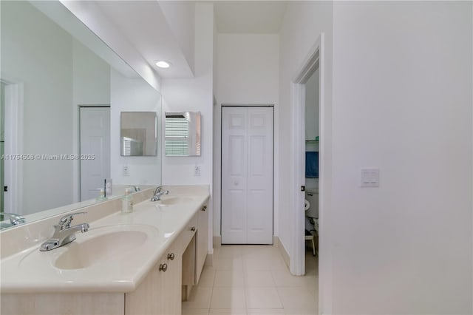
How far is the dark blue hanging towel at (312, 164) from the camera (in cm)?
271.7
